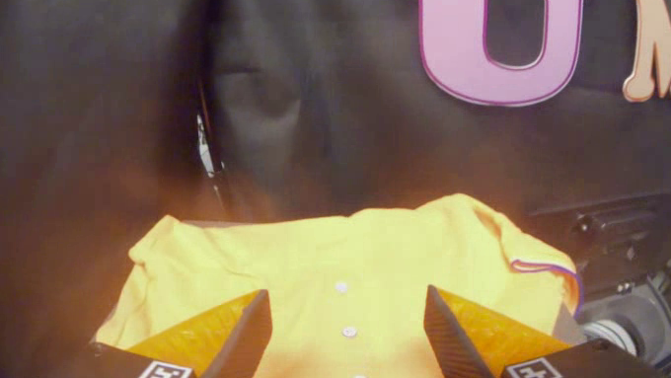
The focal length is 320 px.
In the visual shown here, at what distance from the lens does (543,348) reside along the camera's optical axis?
81mm

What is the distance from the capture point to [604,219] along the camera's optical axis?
317 millimetres

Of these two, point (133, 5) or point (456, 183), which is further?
point (456, 183)

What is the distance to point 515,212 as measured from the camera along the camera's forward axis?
1.908ft

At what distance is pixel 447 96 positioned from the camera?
1.550 ft

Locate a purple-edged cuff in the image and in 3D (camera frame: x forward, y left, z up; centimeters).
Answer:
(539, 266), at (21.2, -15.8, -7.4)

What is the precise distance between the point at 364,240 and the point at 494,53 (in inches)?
15.02

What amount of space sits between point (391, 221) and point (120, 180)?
0.299 meters

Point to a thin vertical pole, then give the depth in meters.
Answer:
[206, 155], 0.490 meters

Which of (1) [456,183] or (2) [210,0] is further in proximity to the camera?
(1) [456,183]

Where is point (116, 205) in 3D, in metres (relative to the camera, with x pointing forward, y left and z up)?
(0.305, 0.246, -0.026)

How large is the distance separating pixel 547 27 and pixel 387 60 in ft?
0.890

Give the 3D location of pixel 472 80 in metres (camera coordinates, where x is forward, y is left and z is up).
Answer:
(0.447, -0.213, 0.193)

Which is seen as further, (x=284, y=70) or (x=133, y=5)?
(x=284, y=70)

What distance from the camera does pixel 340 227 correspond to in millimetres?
310

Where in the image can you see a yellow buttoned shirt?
(348,273)

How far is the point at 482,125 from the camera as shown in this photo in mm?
491

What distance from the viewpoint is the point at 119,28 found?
24.7cm

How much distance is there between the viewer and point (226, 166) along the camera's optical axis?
542 millimetres

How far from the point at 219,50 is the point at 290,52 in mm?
109
